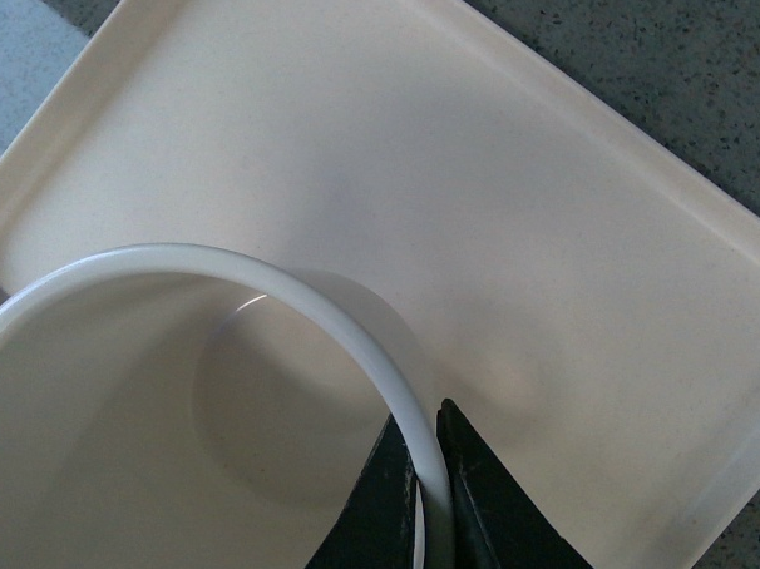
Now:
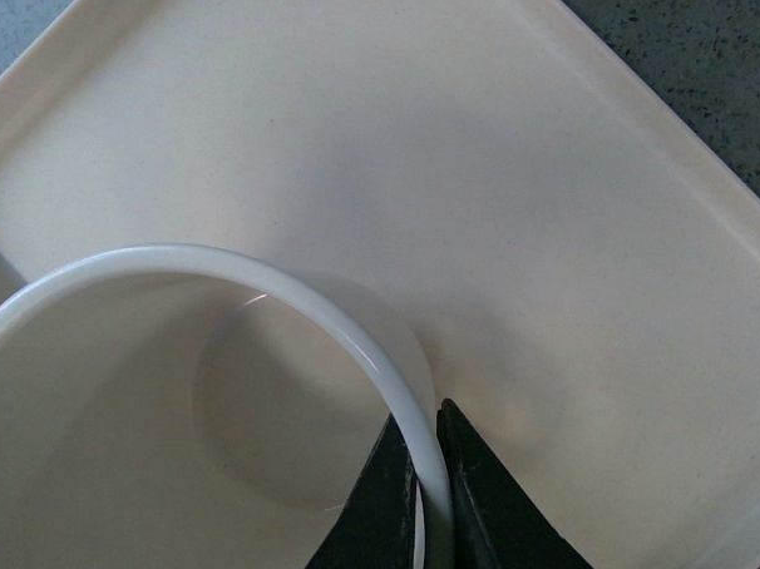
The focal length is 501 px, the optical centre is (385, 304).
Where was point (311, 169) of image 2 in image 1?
[285, 197]
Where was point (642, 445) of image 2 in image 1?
[620, 408]
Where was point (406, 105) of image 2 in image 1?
[362, 128]
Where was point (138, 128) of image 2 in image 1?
[129, 182]
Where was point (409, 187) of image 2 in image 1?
[374, 201]
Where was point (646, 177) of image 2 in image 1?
[589, 161]
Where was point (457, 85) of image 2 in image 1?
[405, 104]
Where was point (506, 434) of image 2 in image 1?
[491, 413]
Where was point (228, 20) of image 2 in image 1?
[197, 76]
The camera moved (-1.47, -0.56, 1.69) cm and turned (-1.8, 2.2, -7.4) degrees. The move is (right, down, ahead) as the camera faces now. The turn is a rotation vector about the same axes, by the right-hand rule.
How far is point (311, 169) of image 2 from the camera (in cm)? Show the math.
Same point in image 1: (285, 197)
Lens distortion: small
With the camera's turn undone = (285, 197) rotated by (1.8, -2.2, 7.4) degrees = (280, 166)
Shift in x = 280 - 311 = -31 px
Pixels from centre = 280 - 385 = -105 px
Depth = (focal length × move right - pixels from centre × move ahead) / shift = (501 × (-1.47) - (-105) × 1.69) / (-31) = (-736.47 - (-177.45)) / (-31) = -559.02 / (-31) = 18.0 cm
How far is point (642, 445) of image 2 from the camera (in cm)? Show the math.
Same point in image 1: (620, 408)
Lens distortion: small
With the camera's turn undone = (620, 408) rotated by (1.8, -2.2, 7.4) degrees = (582, 418)
Shift in x = 582 - 642 = -60 px
Pixels from centre = 582 - 385 = 197 px
Depth = (focal length × move right - pixels from centre × move ahead) / shift = (501 × (-1.47) - 197 × 1.69) / (-60) = (-736.47 - 332.93) / (-60) = -1069.4 / (-60) = 17.8 cm
